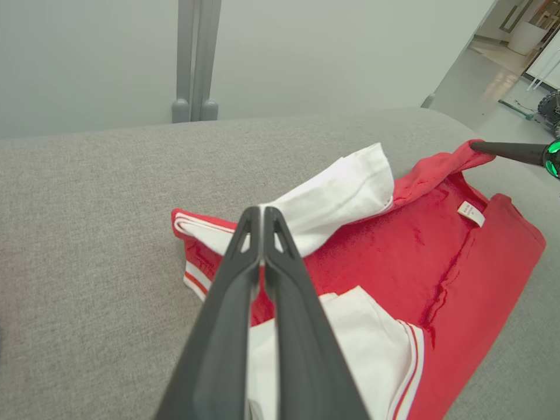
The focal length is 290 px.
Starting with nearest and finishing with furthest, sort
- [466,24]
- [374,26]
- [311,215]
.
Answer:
[311,215], [374,26], [466,24]

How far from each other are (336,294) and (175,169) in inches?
7.98

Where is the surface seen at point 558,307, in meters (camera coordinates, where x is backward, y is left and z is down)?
(-0.339, -0.316, 0.110)

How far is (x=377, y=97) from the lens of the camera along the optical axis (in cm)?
99.8

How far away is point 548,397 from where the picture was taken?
264 millimetres

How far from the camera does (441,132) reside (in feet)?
1.914

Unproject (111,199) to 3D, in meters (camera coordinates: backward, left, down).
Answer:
(-0.247, 0.154, -0.009)

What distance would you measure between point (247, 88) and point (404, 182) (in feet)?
1.676

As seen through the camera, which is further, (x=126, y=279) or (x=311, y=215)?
(x=126, y=279)

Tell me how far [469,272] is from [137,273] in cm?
31.3

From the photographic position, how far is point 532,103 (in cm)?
281.0

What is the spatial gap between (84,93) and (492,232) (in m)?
0.709

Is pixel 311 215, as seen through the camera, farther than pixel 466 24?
No

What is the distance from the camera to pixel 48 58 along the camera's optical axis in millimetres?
445

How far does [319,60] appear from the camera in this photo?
0.755 meters

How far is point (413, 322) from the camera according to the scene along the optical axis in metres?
0.251

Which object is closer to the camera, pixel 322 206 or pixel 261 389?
pixel 322 206

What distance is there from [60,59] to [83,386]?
0.554 m

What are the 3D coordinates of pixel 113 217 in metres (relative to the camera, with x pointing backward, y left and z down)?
(-0.235, 0.145, 0.006)

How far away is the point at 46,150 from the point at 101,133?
63mm

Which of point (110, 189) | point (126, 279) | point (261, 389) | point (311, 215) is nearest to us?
point (311, 215)

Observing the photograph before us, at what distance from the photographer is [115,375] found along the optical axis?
0.544ft

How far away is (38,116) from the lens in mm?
502
